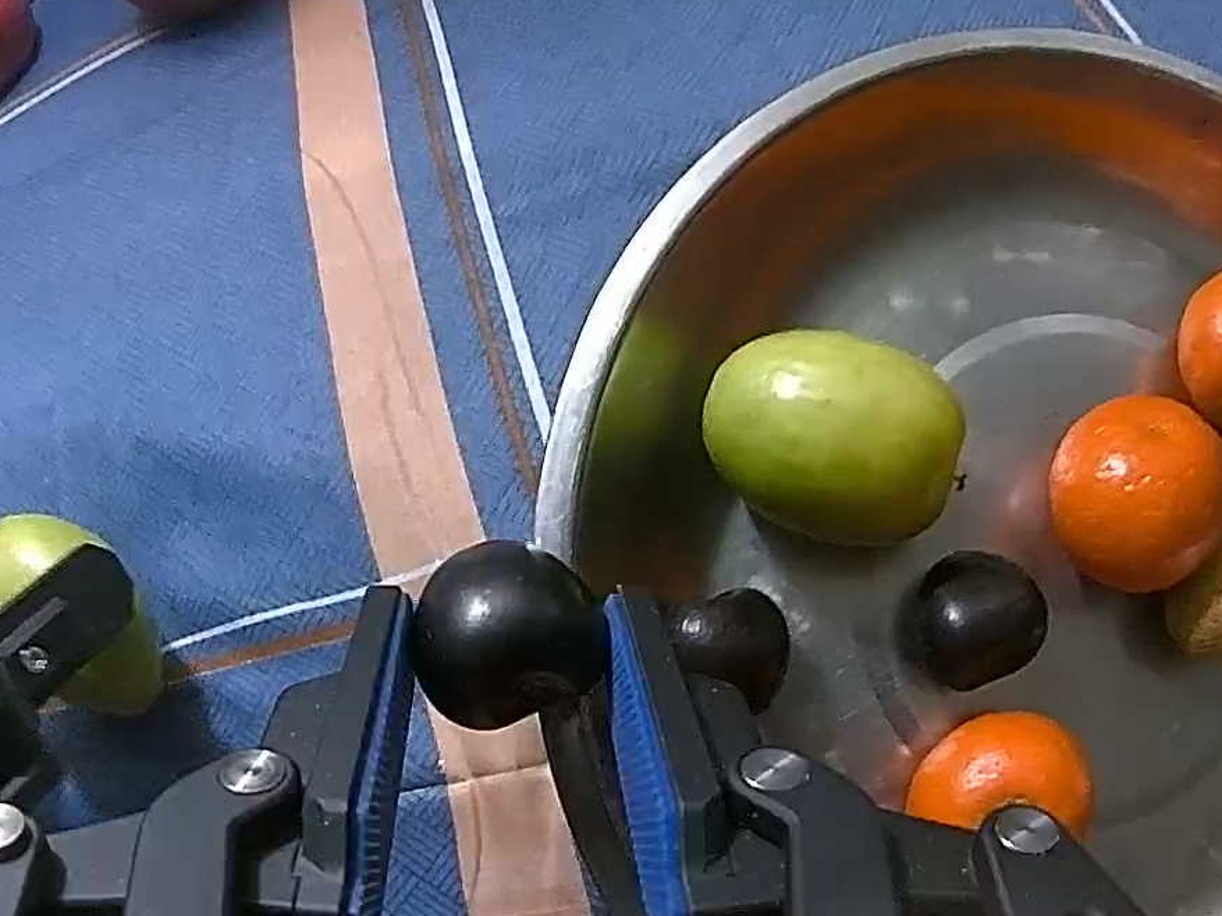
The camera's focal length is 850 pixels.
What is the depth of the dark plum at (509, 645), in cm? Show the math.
Physical span ≈ 2.5 cm
Endpoints: (474, 546), (535, 714)
Span in pixels = √((535 − 474)² + (714 − 546)²) = 179 px
Distance = focal length × physical span / span in pixels = 850 × 2.5 / 179 = 11.9 cm
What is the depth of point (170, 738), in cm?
18.5
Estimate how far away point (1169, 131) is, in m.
0.151
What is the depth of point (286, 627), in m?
0.188
